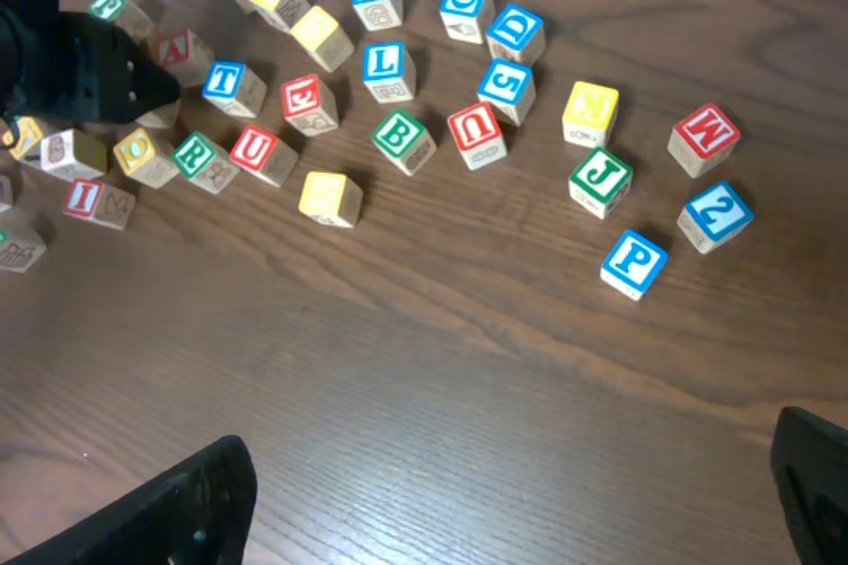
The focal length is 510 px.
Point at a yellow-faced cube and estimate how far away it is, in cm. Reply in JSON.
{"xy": [333, 195], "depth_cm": 35.2}
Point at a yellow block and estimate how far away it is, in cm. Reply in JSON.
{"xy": [591, 109], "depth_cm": 33.3}
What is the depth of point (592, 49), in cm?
37.6
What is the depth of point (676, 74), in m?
0.361
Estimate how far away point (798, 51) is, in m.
0.349
